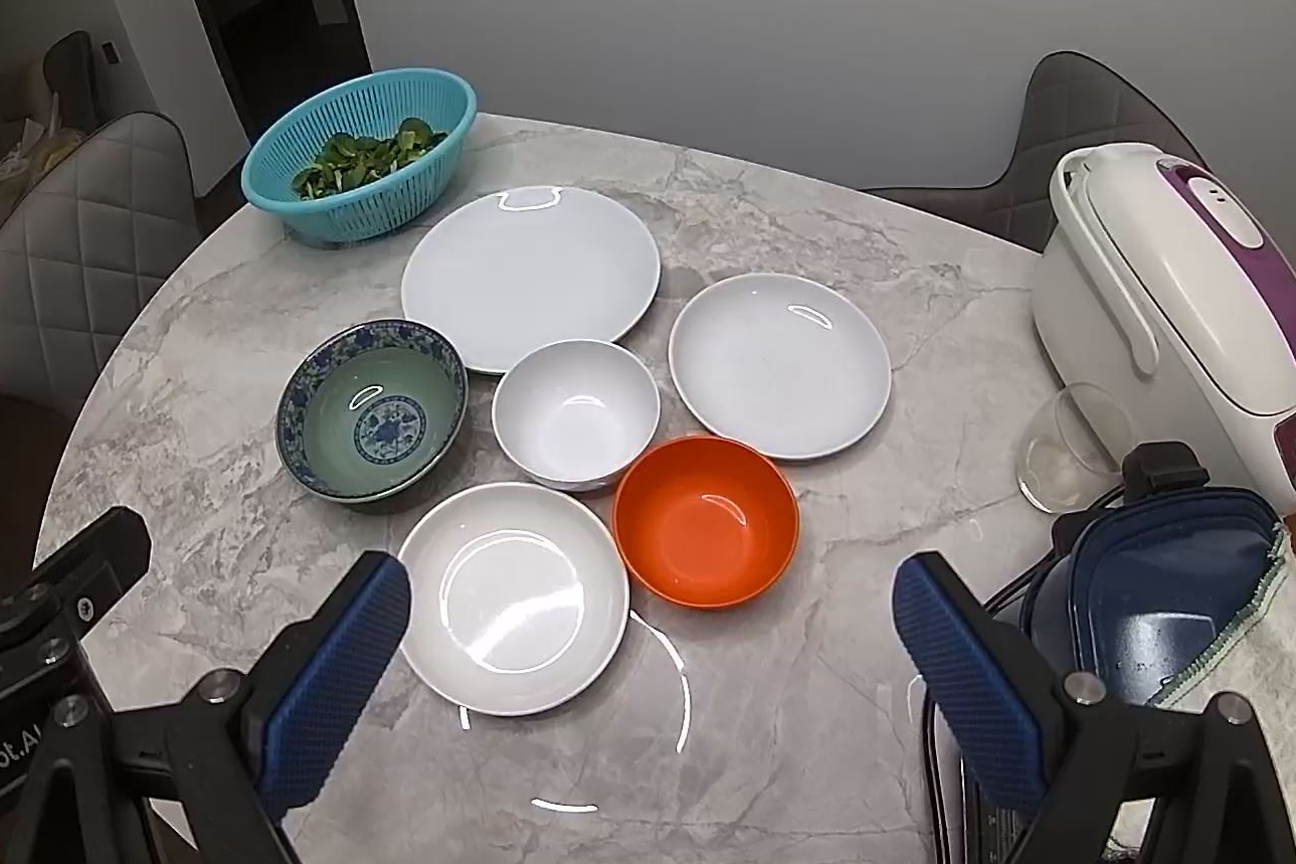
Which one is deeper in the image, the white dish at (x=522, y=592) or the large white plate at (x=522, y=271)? large white plate
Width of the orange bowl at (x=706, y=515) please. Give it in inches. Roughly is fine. 4
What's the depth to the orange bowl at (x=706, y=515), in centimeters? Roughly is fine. 40
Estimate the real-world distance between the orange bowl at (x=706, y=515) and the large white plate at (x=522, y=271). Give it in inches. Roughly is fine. 11
